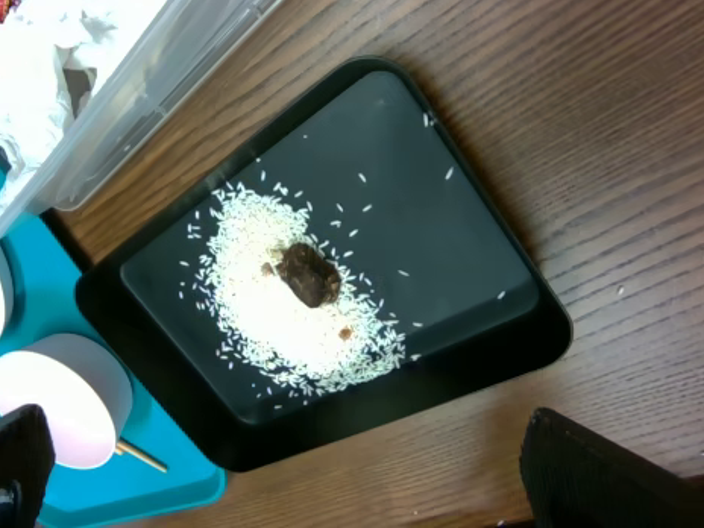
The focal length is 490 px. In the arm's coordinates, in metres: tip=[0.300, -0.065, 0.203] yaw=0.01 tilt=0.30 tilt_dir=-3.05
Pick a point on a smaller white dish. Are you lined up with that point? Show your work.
Smaller white dish: at (61, 375)
Going straight down, the gripper lands at: (395, 159)
Error right in the image ≈ -0.228 m
Error up in the image ≈ -0.174 m
Image right, in the arm's axes = (cos(yaw), sin(yaw)) = (cos(0.01), sin(0.01)) = (1.000, 0.010)
Image up, in the arm's axes = (-sin(yaw), cos(yaw)) = (-0.010, 1.000)
Move = error right × image right + error up × image up = -0.228 × (1.000, 0.010) + (-0.174) × (-0.010, 1.000) = (-0.226, -0.176) m
New position = tip + move = (0.300, -0.065) + (-0.226, -0.176) = (0.074, -0.241) m
Distance to move = √((-0.226)² + (-0.176)²) = 0.286 m
Lined up (within 0.02 m)? 0.286 ≥ 0.02, so no
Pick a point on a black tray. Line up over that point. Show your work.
Black tray: at (357, 128)
Going straight down, the gripper lands at: (395, 159)
Error right in the image ≈ -0.023 m
Error up in the image ≈ 0.016 m
Image right, in the arm's axes = (cos(yaw), sin(yaw)) = (cos(0.01), sin(0.01)) = (1.000, 0.010)
Image up, in the arm's axes = (-sin(yaw), cos(yaw)) = (-0.010, 1.000)
Move = error right × image right + error up × image up = -0.023 × (1.000, 0.010) + 0.016 × (-0.010, 1.000) = (-0.023, 0.016) m
New position = tip + move = (0.300, -0.065) + (-0.023, 0.016) = (0.277, -0.049) m
Distance to move = √((-0.023)² + 0.016²) = 0.028 m
Lined up before moving (within 0.02 m)? 0.028 ≥ 0.02, so no
